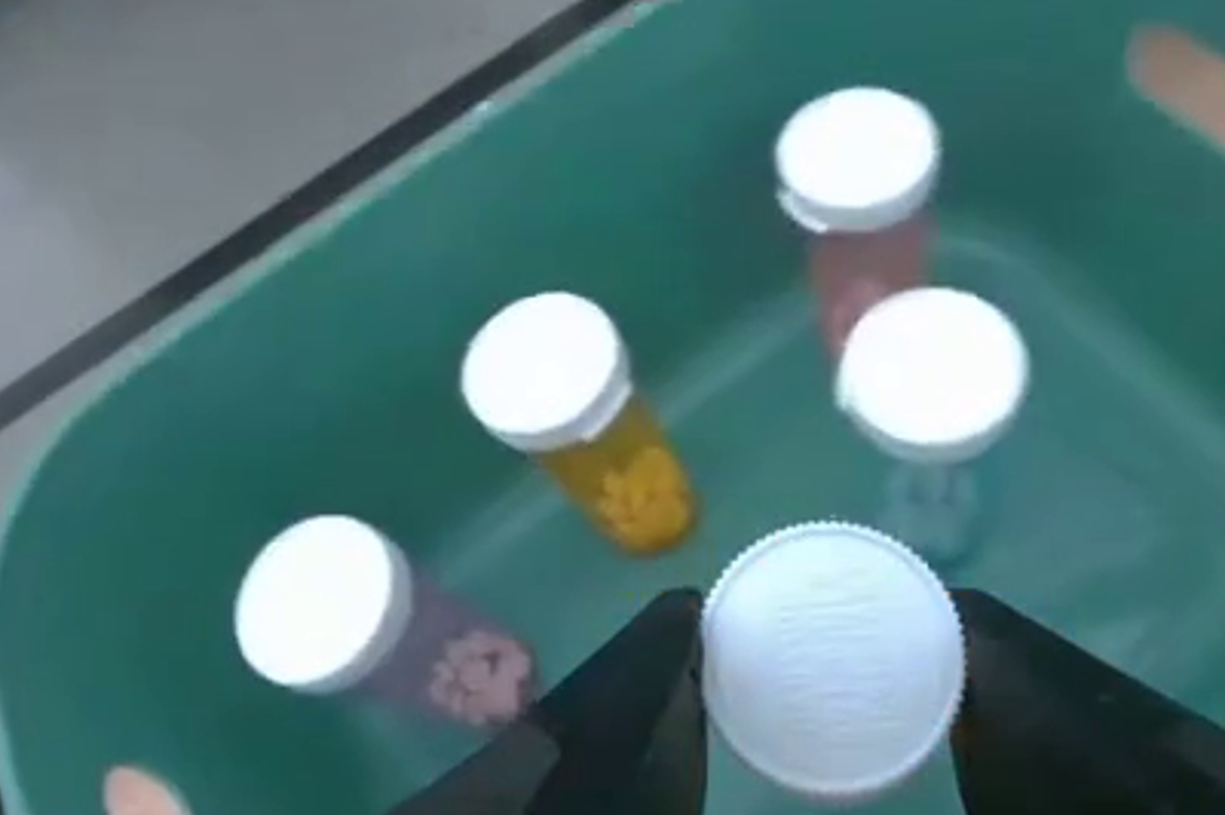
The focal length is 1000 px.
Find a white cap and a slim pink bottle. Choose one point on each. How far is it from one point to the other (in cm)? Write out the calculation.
White cap: at (831, 611), depth ≈ 9.4 cm
Slim pink bottle: at (859, 151), depth ≈ 16.3 cm
Gap in the image plane ≈ 6.6 cm
Depth gap = 16.3 − 9.4 = 6.9 cm
Distance = √(gap in the image plane² + depth gap²) = √(6.6² + 6.9²) = 9.5 cm
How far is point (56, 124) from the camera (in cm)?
166.3
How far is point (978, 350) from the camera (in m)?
0.143
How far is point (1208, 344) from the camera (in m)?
0.189
